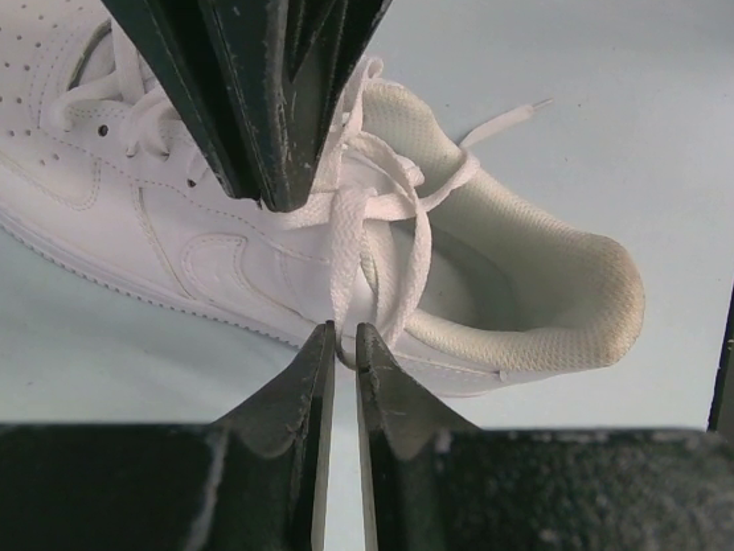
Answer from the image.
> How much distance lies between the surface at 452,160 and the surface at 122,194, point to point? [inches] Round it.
4 inches.
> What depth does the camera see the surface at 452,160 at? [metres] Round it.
0.17 metres.
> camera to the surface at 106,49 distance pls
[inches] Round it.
7 inches.
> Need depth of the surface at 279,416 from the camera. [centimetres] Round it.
8 centimetres.
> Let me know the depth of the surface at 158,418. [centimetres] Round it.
22 centimetres.
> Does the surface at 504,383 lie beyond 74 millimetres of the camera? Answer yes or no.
Yes.
